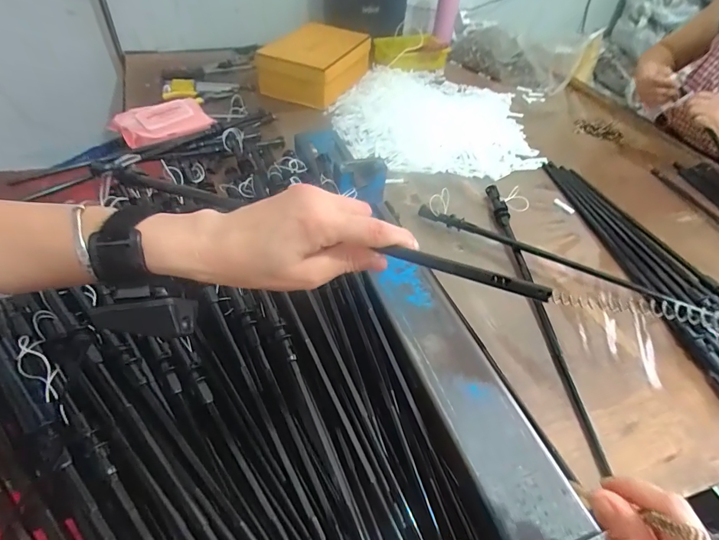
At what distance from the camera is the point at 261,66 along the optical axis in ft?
3.050

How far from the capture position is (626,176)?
3.075 feet

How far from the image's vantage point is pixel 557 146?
1029 millimetres

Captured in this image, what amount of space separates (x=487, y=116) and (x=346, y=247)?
1.037 metres

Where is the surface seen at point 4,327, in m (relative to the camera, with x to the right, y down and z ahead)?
(-0.299, 0.049, 0.336)

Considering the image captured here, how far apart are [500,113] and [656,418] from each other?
89.3 cm

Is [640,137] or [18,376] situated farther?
[640,137]

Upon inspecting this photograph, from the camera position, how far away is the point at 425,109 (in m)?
1.080

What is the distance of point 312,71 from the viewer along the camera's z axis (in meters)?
0.910

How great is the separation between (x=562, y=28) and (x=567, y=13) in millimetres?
51

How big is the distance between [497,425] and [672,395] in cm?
29.6

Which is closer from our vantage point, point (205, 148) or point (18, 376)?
point (18, 376)

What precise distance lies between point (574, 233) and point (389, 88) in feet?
1.951

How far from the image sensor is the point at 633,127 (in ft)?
3.037

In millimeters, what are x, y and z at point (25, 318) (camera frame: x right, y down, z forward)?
(-284, 41, 340)

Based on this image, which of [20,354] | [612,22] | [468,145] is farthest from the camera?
[612,22]

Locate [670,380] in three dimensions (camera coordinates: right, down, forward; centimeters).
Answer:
(41.4, 14.6, 53.0)

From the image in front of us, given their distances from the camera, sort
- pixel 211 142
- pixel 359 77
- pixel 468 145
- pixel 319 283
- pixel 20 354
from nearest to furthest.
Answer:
pixel 319 283 < pixel 20 354 < pixel 211 142 < pixel 359 77 < pixel 468 145

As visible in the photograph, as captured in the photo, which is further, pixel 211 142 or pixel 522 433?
pixel 211 142

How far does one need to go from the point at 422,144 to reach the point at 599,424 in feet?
2.827

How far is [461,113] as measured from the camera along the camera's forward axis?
3.683 feet

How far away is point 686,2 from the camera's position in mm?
1567

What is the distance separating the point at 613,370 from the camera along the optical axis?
52.7 cm
